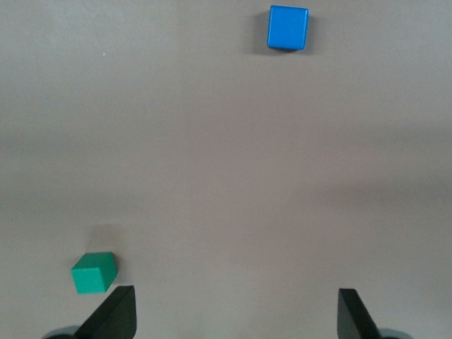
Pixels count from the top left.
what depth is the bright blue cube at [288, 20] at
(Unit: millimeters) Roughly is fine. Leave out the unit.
440
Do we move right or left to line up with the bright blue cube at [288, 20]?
right
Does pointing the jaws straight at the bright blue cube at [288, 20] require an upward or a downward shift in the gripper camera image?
up
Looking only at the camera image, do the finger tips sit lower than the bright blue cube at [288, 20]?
yes
